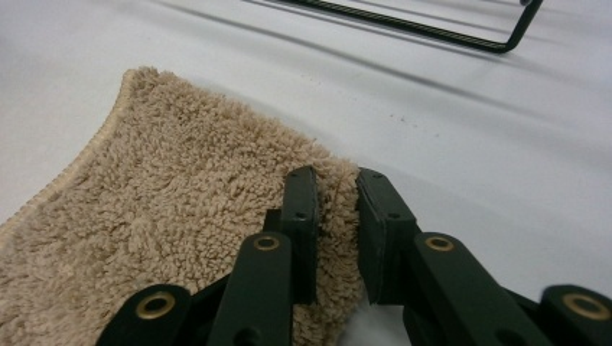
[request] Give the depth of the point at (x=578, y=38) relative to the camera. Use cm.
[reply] 13.2
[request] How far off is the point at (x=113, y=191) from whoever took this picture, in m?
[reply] 0.108
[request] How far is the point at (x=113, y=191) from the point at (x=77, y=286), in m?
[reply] 0.031
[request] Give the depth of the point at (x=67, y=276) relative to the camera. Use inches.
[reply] 3.7
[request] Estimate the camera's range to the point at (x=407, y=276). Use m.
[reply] 0.068
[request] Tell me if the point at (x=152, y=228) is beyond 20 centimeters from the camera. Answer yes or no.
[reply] no
